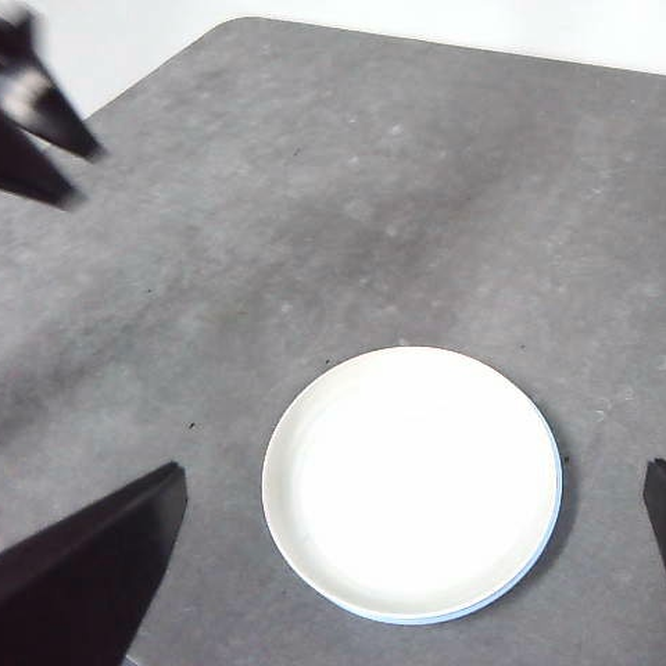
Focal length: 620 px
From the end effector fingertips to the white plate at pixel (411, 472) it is 34 cm.
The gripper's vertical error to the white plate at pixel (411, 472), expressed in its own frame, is 19 cm down.
